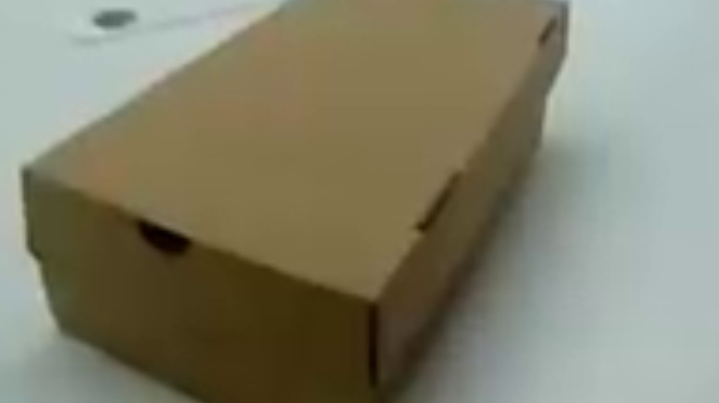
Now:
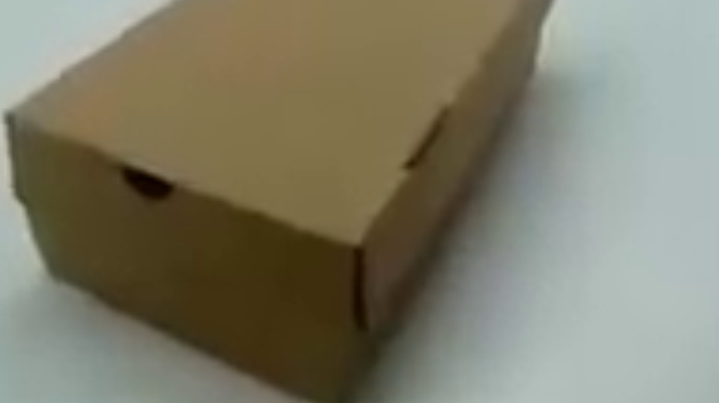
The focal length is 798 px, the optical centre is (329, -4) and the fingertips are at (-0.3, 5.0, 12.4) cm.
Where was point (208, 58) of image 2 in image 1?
[223, 120]
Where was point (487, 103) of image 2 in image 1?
[495, 172]
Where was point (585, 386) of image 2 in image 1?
out of view
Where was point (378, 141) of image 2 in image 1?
[390, 203]
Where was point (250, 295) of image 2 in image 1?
[262, 355]
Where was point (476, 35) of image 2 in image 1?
[484, 104]
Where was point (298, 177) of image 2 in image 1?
[312, 235]
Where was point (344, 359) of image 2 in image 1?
out of view
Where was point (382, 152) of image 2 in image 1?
[395, 213]
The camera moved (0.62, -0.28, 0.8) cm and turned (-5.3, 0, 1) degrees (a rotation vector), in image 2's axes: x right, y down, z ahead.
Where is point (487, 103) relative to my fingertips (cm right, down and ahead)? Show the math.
In image 1: (495, 172)
Lens distortion: too large to triangulate
Depth by eye ≈ 36.5 cm
Right of the camera ≈ 7.4 cm
Down from the camera ≈ 5.0 cm
From the fingertips = (right, down, depth) − fingertips = (7.4, 5.0, 36.5) − (-0.3, 5.0, 12.4) = (7.7, 0.0, 24.1) cm
Would closing now pinch that exact spot? no
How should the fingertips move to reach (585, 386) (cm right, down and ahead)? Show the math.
In image 1: out of view, so can't triangulate
Depth by eye ≈ 28.3 cm
Right of the camera ≈ 10.3 cm
Down from the camera ≈ 15.7 cm
From the fingertips = (right, down, depth) − fingertips = (10.3, 15.7, 28.3) − (-0.3, 5.0, 12.4) = (10.6, 10.7, 15.9) cm
Would closing now pinch that exact spot? no
